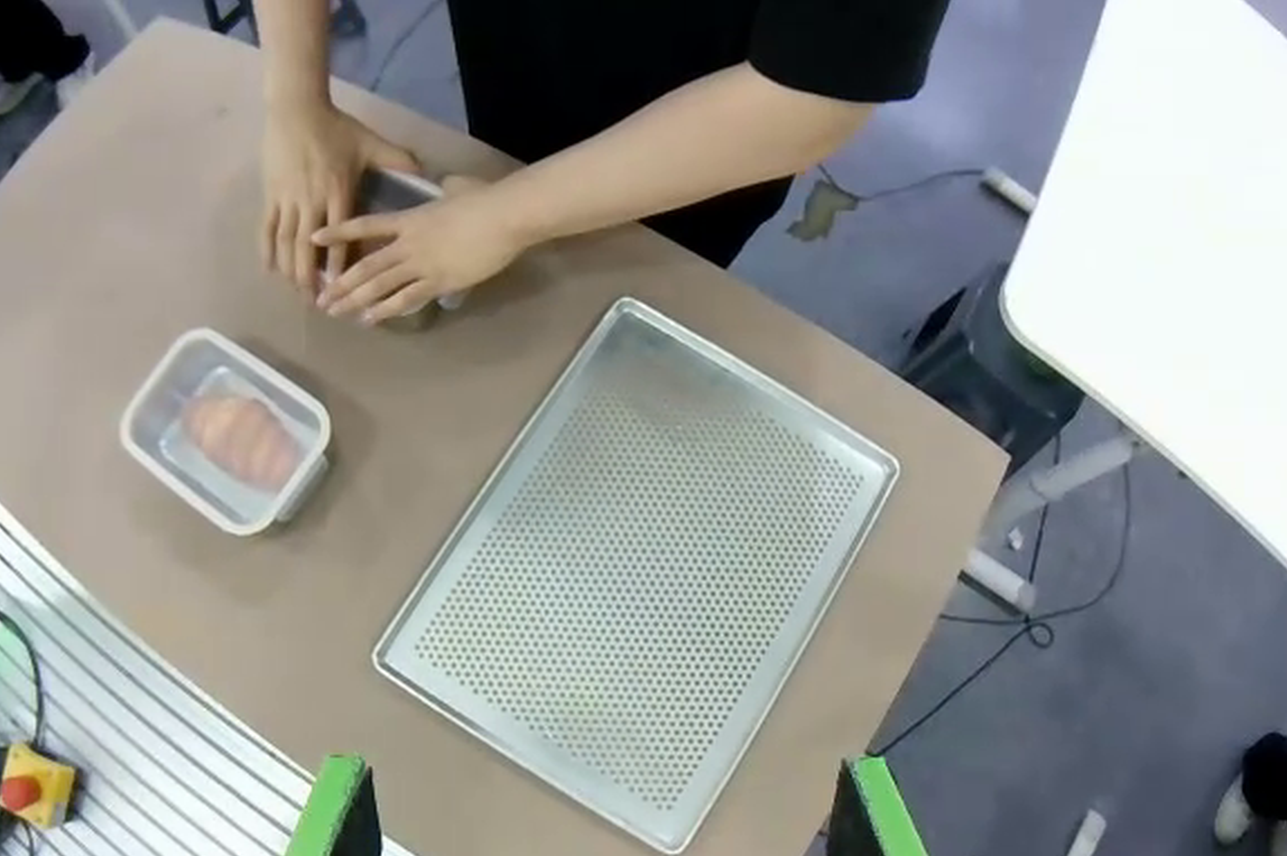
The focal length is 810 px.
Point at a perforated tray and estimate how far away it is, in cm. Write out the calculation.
Location: (640, 577)
Edges: (521, 764), (764, 375)
Apparent size = √((764 − 521)² + (764 − 375)²) = 459 px
Real size ≈ 40.9 cm
Distance from the camera = focal length × real size ÷ apparent size = 810 × 40.9 ÷ 459 = 72.2 cm
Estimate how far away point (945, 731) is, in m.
1.543
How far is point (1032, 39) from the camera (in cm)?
196.7
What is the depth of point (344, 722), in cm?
66.1
